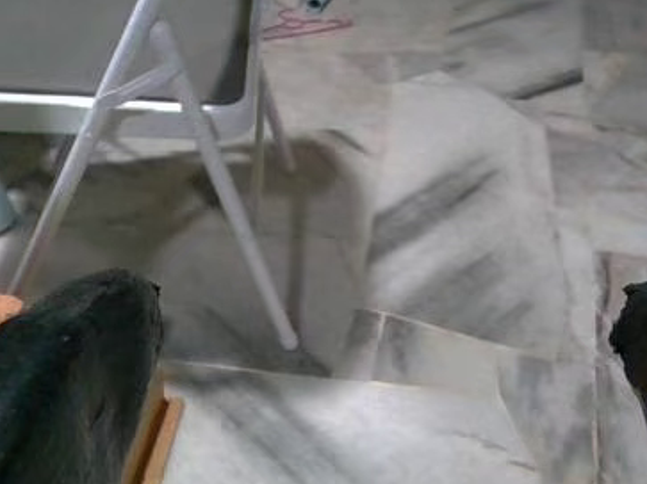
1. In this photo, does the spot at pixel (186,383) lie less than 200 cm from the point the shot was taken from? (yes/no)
Yes.
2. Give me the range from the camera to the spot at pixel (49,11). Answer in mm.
864 mm, roughly.
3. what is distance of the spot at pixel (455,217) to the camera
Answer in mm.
I'd estimate 1219 mm.
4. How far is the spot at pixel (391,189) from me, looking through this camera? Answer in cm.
Maybe 127 cm.
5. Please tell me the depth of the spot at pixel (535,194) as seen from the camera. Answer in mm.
About 1271 mm.
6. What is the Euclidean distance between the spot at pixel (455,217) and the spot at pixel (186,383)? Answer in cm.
Around 53 cm.
